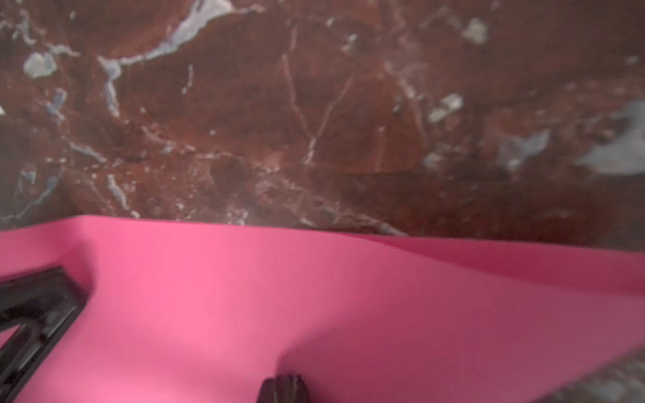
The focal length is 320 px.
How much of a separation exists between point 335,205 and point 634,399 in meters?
0.080

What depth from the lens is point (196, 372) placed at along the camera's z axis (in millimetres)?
94

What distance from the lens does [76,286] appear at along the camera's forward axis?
0.306ft

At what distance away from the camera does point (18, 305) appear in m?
0.080

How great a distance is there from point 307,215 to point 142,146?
0.053 metres

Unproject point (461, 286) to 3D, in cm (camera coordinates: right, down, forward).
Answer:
(3.1, 1.9, 7.9)

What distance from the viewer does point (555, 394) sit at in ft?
0.278

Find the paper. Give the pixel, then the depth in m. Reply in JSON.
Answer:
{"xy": [189, 325], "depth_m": 0.093}

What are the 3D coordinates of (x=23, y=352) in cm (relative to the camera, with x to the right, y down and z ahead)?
(-9.2, 4.4, 8.5)

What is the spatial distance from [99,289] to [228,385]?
0.173 ft

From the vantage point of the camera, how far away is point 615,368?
0.082 meters

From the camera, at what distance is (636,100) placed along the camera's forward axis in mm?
73

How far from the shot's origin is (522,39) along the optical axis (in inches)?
2.88

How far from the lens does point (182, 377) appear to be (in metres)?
0.096

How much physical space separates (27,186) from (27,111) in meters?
0.024
